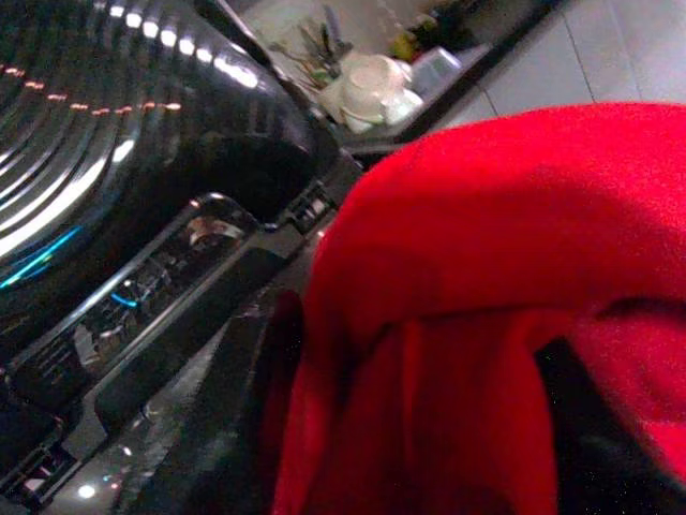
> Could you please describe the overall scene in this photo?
A bright red cloth hangs in the foreground, covering much of the right side. On the left is a glossy black appliance or lid with curved ridges and shiny reflections. In the background, some white dishes and other items sit on a dark surface beside a pale tiled area.
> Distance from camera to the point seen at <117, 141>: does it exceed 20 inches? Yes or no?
No.
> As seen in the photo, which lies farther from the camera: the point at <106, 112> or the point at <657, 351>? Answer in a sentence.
The point at <106, 112>, it's more distant.
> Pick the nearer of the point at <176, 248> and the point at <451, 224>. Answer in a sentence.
The point at <451, 224> is closer.
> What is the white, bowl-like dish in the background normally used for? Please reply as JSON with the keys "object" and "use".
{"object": "white bowl-like dish", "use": "holding or serving food"}
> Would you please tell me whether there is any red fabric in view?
Yes, there is.
